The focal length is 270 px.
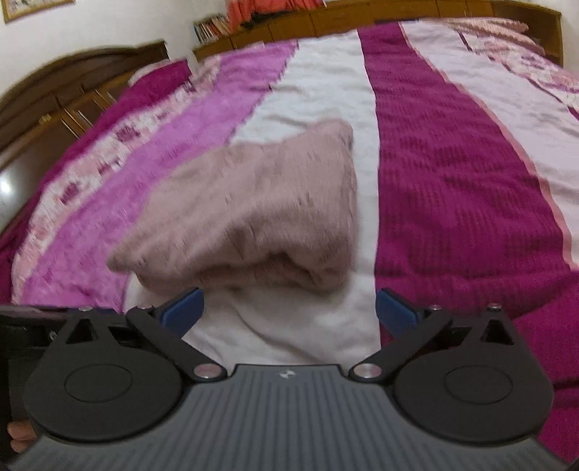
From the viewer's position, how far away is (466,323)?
0.231 feet

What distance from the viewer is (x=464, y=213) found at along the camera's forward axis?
0.726 ft

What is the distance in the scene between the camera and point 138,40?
5.555 feet

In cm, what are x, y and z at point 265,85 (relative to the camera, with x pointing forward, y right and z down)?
(85.0, -8.0, -48.1)

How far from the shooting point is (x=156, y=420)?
37 millimetres

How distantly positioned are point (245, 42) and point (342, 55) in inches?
77.77

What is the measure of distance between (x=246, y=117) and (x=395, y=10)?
2420 millimetres

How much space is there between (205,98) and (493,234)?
3.926ft

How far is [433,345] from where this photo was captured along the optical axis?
66 millimetres

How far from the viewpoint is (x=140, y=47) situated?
1.639m

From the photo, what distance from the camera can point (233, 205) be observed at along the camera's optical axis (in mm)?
240

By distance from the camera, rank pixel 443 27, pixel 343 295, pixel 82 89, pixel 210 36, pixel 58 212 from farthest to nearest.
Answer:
pixel 210 36, pixel 82 89, pixel 443 27, pixel 58 212, pixel 343 295

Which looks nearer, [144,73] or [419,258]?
[419,258]

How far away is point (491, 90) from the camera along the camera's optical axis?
0.389 m

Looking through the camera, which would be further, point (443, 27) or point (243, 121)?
point (443, 27)

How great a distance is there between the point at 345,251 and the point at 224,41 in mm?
3009

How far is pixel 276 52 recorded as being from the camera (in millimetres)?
1145

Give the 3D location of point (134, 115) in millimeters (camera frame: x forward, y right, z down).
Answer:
(1065, -736, -520)

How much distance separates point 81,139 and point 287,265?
3.857 feet

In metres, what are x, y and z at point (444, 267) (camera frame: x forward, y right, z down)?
(0.198, 0.131, 0.036)

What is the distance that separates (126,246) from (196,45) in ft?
10.584

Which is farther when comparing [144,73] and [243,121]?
[144,73]

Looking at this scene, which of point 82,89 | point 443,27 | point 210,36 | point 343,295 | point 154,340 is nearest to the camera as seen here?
point 154,340
